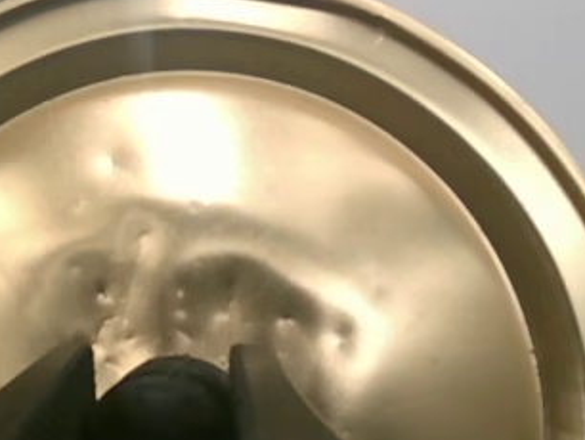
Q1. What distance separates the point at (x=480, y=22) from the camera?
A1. 44.7 centimetres

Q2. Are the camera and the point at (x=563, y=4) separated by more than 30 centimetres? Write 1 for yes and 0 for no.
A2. 1

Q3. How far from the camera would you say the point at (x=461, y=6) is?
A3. 45.0 centimetres

